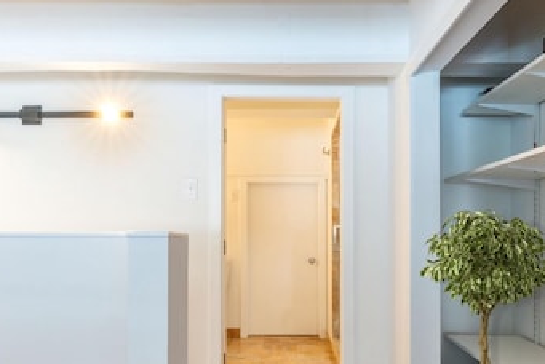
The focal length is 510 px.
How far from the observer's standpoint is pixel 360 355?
3036mm

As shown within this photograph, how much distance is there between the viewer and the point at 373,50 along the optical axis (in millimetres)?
2903

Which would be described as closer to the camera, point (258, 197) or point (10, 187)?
point (10, 187)

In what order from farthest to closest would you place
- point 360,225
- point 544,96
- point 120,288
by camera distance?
point 360,225
point 544,96
point 120,288

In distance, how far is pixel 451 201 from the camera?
10.3 feet

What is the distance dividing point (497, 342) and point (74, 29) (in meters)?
2.98

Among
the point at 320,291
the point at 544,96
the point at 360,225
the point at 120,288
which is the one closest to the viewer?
the point at 120,288

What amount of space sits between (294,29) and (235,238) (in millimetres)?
2983

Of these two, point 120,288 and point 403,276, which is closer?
point 120,288

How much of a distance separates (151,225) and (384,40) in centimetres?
175

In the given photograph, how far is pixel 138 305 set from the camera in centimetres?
180

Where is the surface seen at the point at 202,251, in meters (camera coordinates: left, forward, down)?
(0.43, 3.12, 0.44)

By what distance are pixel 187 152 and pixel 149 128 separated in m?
0.28

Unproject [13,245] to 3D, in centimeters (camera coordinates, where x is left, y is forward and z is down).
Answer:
(102, 202, 25)

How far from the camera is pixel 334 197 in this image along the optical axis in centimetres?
412

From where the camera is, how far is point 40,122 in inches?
127

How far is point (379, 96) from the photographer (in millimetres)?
3185

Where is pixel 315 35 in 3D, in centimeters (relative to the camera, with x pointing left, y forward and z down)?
(-25, 295, -82)

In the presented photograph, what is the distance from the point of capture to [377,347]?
3042 mm

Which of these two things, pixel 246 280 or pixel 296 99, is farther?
pixel 246 280

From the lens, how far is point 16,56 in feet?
9.84

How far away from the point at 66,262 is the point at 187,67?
4.56ft

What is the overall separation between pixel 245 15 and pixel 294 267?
3195 millimetres
